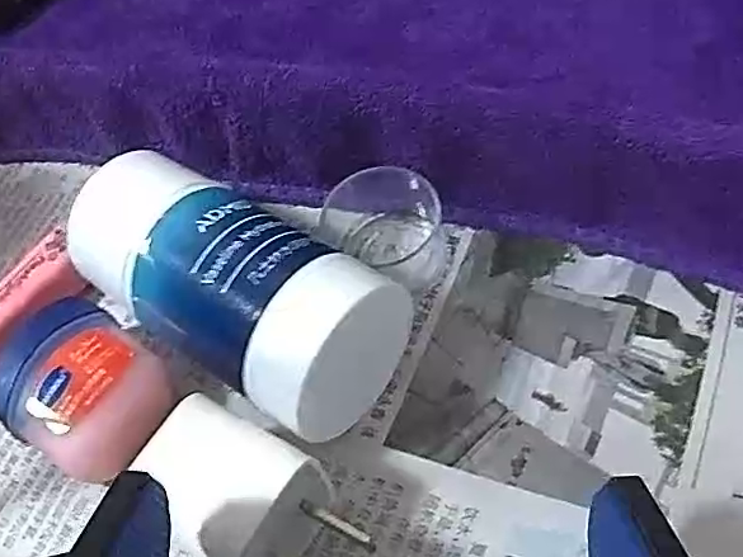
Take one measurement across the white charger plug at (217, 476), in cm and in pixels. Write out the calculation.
Physical size ≈ 3.6 cm
Opposite edges: (158, 428), (307, 548)
Size in pixels = √((307 − 158)² + (548 − 428)²) = 191 px
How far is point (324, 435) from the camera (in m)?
0.15
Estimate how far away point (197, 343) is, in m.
0.15
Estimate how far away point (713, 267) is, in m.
0.16
